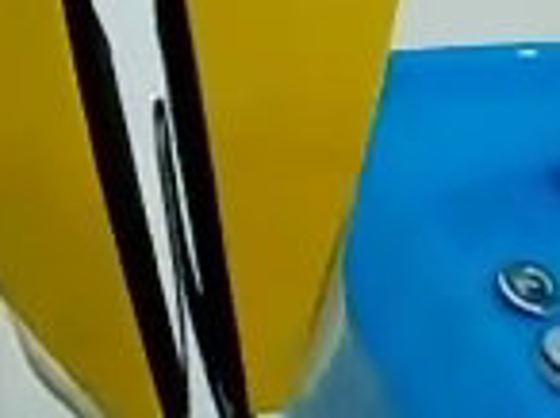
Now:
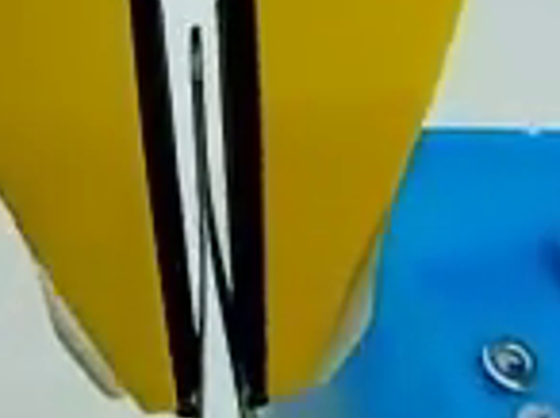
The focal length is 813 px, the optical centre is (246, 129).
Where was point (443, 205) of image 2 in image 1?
[438, 133]
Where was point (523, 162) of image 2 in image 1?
[515, 79]
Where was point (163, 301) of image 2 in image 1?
moved
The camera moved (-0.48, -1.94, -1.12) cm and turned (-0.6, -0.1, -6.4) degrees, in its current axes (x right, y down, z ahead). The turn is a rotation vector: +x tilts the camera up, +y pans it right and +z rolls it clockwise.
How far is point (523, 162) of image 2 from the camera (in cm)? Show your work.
Same point in image 1: (515, 79)
Lens distortion: too large to triangulate
Depth ≈ 25.1 cm
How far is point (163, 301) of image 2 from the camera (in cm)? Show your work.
Same point in image 1: it moved, so can't triangulate
Depth ≈ 7.8 cm
